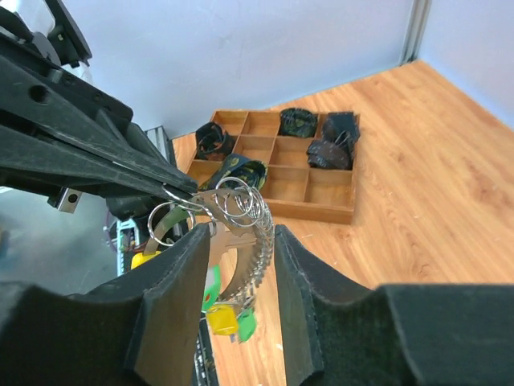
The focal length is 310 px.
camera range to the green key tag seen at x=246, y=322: 211 mm
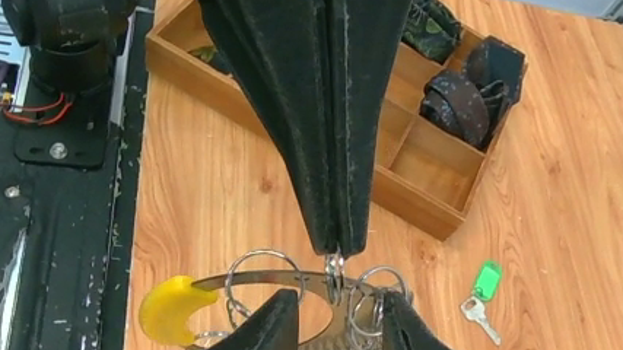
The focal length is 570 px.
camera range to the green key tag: 574 mm
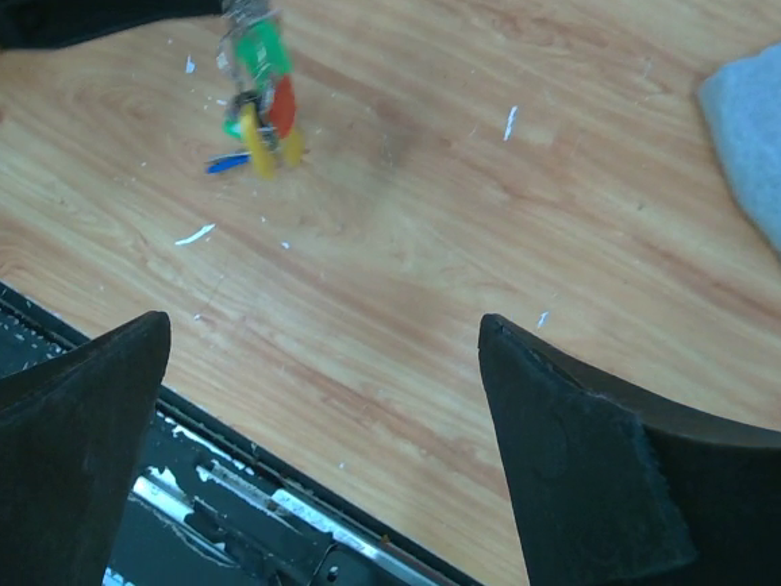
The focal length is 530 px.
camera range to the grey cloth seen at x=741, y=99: 337 mm
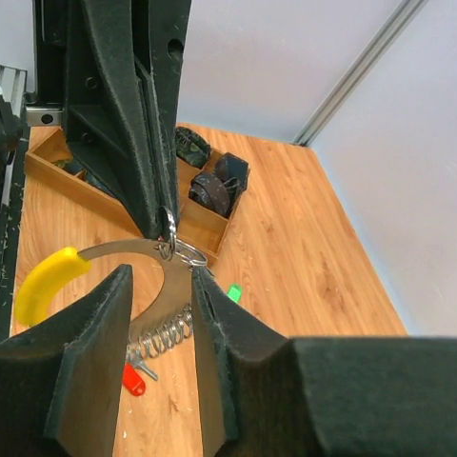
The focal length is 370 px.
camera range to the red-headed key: 472 mm
